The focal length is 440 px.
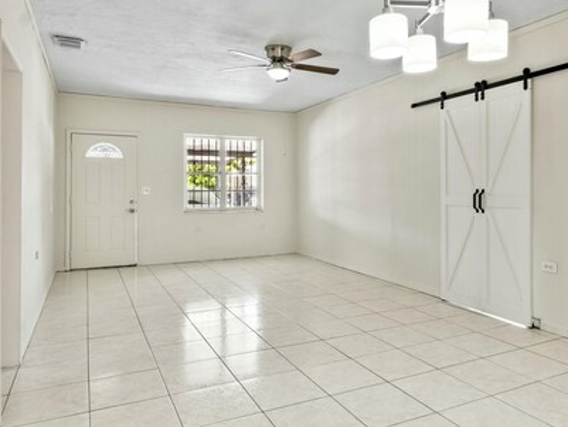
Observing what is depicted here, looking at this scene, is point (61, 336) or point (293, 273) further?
point (293, 273)

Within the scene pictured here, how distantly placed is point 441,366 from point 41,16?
14.3 ft

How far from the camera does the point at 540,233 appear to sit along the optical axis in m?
3.97

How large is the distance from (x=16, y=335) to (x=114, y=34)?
9.18 feet

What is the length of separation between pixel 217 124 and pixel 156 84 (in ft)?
5.94

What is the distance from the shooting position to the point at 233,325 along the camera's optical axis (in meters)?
4.30

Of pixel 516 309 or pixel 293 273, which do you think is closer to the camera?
pixel 516 309

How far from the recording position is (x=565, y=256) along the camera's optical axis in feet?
12.4

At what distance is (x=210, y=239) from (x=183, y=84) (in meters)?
2.91

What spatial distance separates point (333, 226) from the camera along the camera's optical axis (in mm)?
7462

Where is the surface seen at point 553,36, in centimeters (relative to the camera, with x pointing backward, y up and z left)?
(-374, 158, -241)

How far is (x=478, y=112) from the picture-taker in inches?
177

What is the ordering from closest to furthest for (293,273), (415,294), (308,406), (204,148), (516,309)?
(308,406)
(516,309)
(415,294)
(293,273)
(204,148)

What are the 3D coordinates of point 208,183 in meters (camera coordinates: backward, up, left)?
(-8.10, 0.56, 1.37)

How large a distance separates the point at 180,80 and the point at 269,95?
1.53 meters

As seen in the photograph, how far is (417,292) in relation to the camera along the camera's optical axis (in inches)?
216

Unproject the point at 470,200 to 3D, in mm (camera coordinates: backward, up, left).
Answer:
(-4649, 143, -2002)

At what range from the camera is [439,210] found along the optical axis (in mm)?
5133

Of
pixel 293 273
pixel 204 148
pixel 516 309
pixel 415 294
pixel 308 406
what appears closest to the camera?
pixel 308 406

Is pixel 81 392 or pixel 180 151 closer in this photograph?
pixel 81 392

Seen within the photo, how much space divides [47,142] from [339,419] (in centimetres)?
485

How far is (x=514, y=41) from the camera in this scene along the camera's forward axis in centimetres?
409

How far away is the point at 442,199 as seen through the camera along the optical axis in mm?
5044
